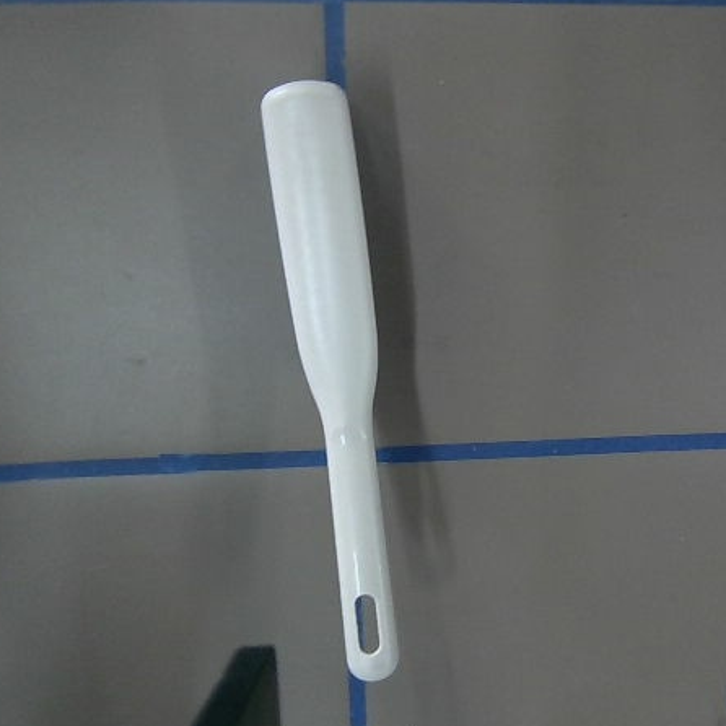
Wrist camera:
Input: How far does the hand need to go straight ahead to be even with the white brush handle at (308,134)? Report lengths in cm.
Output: 18.4 centimetres
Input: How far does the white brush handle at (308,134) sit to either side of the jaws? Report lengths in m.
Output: 0.074 metres left
